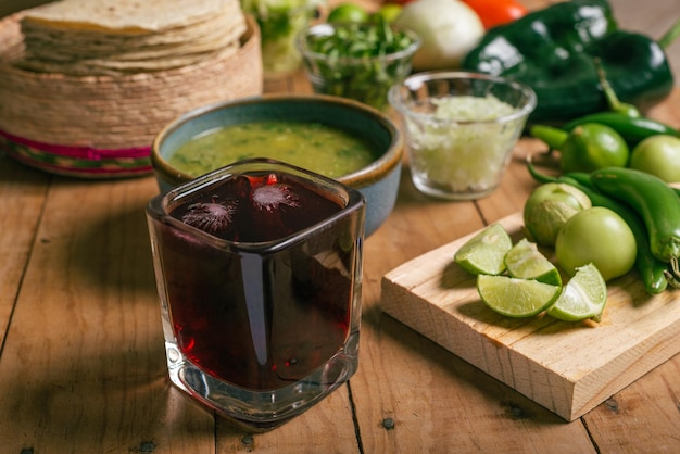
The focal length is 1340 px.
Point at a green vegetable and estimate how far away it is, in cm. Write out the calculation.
Pixel: (631, 218)
Edge pixels: (529, 160), (667, 286)
Apparent size = √((667 - 529)² + (286 - 160)²) = 187 px
Real size ≈ 9.3 cm
Distance = focal length × real size / apparent size = 1340 × 9.3 / 187 = 66.6 cm
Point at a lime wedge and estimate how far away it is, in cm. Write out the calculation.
Pixel: (516, 294)
Edge pixels: (477, 290), (555, 299)
Apparent size = √((555 - 477)² + (299 - 290)²) = 79 px
Real size ≈ 3.7 cm
Distance = focal length × real size / apparent size = 1340 × 3.7 / 79 = 62.8 cm
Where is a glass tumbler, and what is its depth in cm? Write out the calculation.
Pixel: (260, 288)
Edge pixels: (253, 160), (264, 429)
Apparent size = √((264 - 253)² + (429 - 160)²) = 269 px
Real size ≈ 11.5 cm
Distance = focal length × real size / apparent size = 1340 × 11.5 / 269 = 57.3 cm
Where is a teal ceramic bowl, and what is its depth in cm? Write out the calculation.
Pixel: (299, 110)
Edge pixels: (164, 127), (401, 153)
Apparent size = √((401 - 164)² + (153 - 127)²) = 238 px
Real size ≈ 13.4 cm
Distance = focal length × real size / apparent size = 1340 × 13.4 / 238 = 75.4 cm
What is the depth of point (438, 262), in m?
0.68
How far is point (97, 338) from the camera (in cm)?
65.4
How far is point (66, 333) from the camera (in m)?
0.66
